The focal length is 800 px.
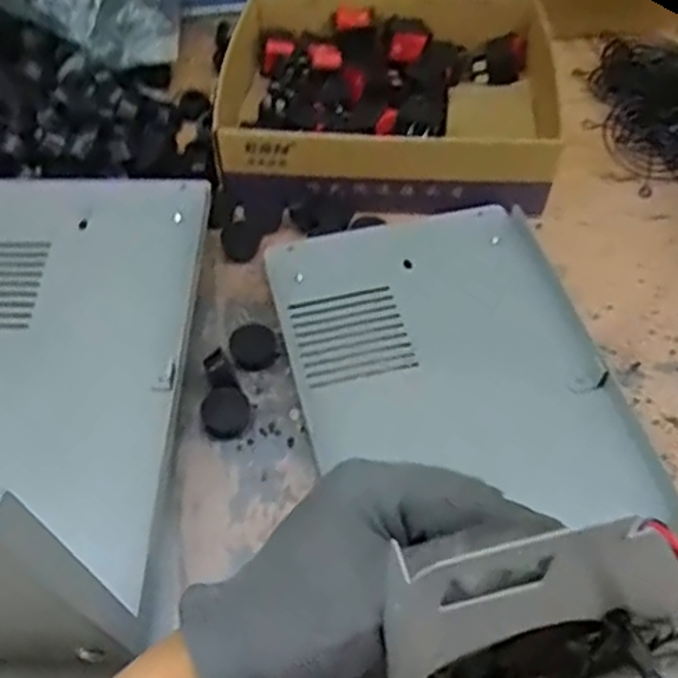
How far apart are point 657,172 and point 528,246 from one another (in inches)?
4.89

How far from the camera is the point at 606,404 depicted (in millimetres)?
396

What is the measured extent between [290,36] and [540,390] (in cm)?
33.4

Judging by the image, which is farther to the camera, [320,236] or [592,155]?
[592,155]

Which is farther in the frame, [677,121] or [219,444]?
[677,121]

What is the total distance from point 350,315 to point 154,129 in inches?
7.76

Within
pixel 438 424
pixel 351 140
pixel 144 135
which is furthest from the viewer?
pixel 144 135

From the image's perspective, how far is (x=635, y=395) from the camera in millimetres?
422

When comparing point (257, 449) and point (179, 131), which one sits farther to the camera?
point (179, 131)

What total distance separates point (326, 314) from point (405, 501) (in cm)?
18.5

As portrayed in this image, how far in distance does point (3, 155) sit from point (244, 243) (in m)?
0.160

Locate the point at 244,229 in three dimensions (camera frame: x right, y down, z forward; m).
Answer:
(-0.058, -0.068, 0.493)

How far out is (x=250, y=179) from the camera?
0.499m

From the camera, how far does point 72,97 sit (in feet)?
1.783

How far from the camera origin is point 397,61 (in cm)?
55.0

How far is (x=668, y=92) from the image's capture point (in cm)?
54.7

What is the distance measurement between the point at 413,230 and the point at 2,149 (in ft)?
0.862

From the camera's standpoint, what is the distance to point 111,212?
1.522 ft

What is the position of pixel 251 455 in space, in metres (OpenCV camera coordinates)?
(-0.044, 0.059, 0.403)

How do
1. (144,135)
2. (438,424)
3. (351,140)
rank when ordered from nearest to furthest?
(438,424) < (351,140) < (144,135)

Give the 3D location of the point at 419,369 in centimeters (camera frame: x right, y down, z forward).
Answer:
(4.3, 1.6, 42.2)

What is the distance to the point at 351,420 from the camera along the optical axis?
408 millimetres

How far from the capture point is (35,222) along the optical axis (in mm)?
461
